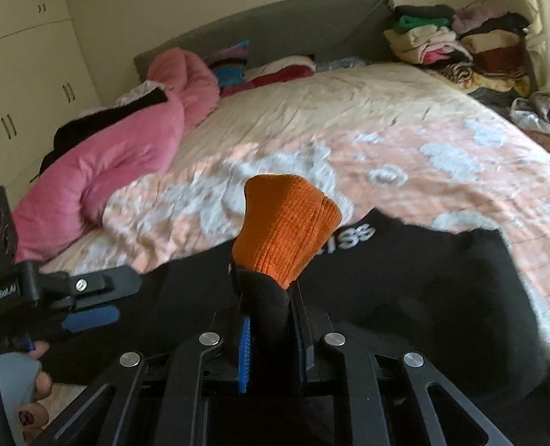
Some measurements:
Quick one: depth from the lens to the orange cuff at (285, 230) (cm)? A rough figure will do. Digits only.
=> 11
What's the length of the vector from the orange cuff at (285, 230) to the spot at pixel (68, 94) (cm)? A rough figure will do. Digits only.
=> 284
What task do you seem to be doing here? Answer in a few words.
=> Handling or folding clothes
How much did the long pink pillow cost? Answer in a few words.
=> Can't tell from the photo
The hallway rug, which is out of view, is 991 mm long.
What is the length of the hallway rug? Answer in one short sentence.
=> The hallway rug is 991 mm long.
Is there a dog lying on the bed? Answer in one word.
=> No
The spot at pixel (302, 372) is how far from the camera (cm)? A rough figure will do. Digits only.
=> 6
